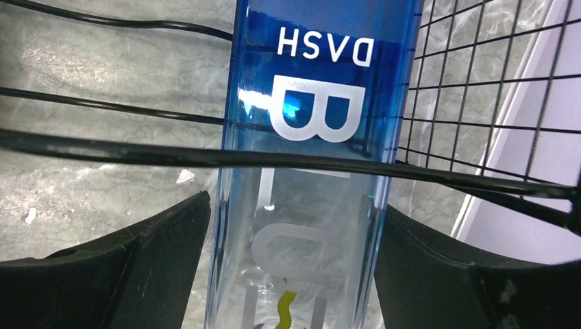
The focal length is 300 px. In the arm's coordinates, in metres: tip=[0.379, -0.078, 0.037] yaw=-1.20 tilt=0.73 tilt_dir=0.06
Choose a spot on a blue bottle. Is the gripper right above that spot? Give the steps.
Blue bottle: at (323, 51)
Going straight down, the gripper lands at: (284, 200)
Gap right in the image ≈ 0.002 m
Gap up in the image ≈ 0.063 m
Image right, in the arm's axes = (cos(yaw), sin(yaw)) = (cos(-1.20), sin(-1.20)) = (0.362, -0.932)
Image up, in the arm's axes = (-sin(yaw), cos(yaw)) = (0.932, 0.362)
Move = gap right × image right + gap up × image up = 0.002 × (0.362, -0.932) + 0.063 × (0.932, 0.362) = (0.059, 0.021) m
New position = tip + move = (0.379, -0.078) + (0.059, 0.021) = (0.438, -0.057) m
Distance to move = √(0.059² + 0.021²) = 0.063 m
Lined up (within 0.02 m)? 0.063 ≥ 0.02, so no
